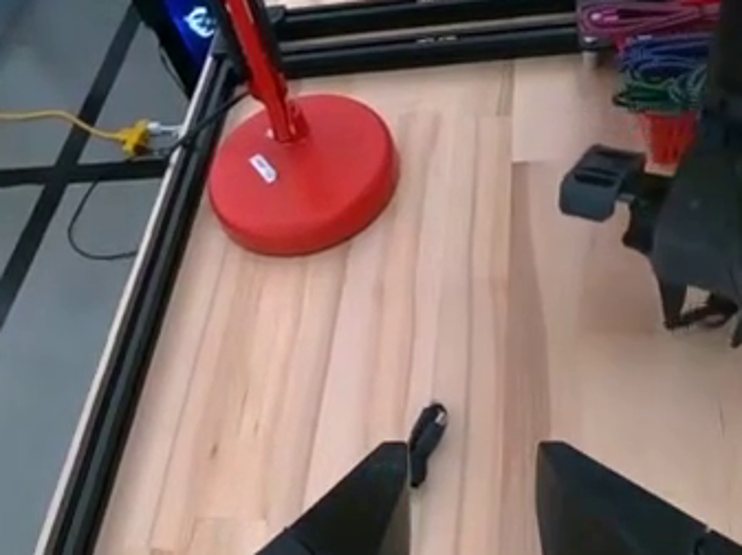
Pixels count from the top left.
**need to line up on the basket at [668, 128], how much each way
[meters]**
Right: 0.159 metres; up: 0.035 metres

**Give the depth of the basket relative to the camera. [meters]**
About 0.477 metres

